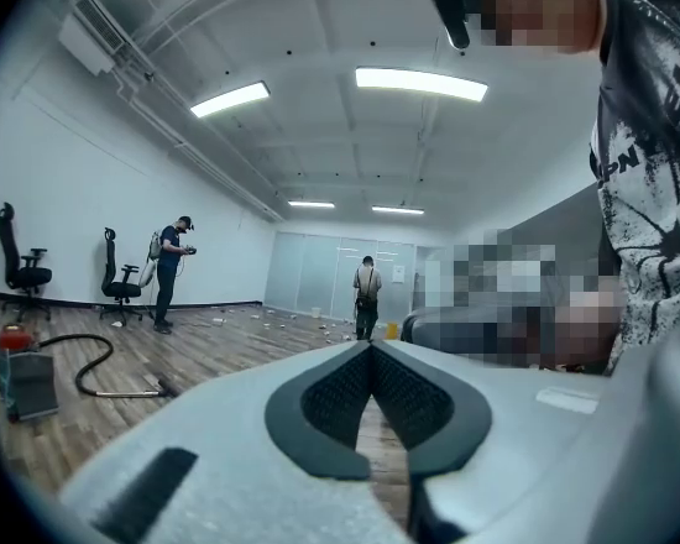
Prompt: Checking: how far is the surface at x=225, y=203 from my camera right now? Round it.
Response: roughly 385 cm

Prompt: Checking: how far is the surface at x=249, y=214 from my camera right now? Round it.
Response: roughly 461 cm

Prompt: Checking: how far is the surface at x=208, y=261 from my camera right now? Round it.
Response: roughly 369 cm

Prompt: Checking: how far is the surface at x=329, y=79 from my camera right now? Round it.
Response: roughly 180 cm

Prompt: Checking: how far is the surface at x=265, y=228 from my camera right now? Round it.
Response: roughly 529 cm

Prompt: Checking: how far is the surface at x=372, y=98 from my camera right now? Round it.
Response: roughly 202 cm

